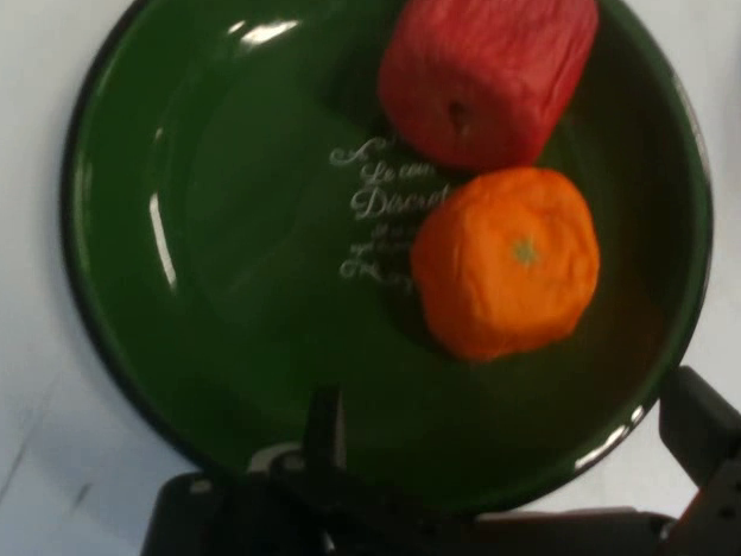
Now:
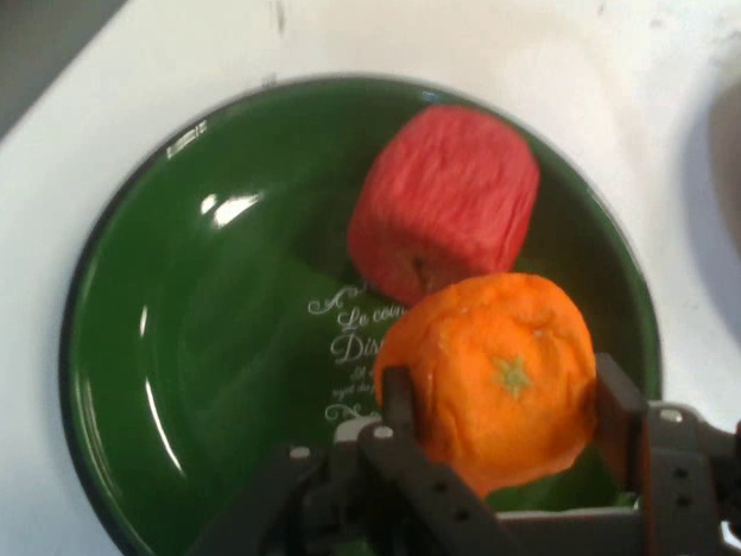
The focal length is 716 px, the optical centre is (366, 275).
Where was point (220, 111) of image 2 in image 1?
out of view
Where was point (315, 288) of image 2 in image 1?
[340, 135]
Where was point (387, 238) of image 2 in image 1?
[422, 75]
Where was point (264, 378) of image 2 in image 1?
[280, 229]
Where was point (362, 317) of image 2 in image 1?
[388, 172]
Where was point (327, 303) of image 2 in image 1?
[351, 153]
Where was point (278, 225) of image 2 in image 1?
[302, 65]
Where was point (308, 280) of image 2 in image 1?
[331, 128]
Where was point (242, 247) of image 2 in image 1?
[262, 87]
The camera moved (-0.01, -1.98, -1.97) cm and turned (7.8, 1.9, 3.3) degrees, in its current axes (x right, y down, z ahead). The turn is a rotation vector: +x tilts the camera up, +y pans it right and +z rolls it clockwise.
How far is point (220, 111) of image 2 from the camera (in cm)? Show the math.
In image 1: out of view, so can't triangulate
Depth ≈ 29.6 cm
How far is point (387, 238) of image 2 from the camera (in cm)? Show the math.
In image 1: (422, 75)
Lens distortion: small
Corrected for the turn = (422, 75) rotated by (-7.8, -1.9, -3.3) degrees = (388, 175)
Disparity in y = 175 − 238 = -63 px
Pixels from centre = 175 − 275 = -100 px
Depth = (focal length × move down − pixels from centre × move ahead) ÷ disparity = (716 × (-1.98) − (-100) × (-1.97)) ÷ (-63) = (-1417.68 − 197) ÷ (-63) = -1614.68 ÷ (-63) = 25.6 cm
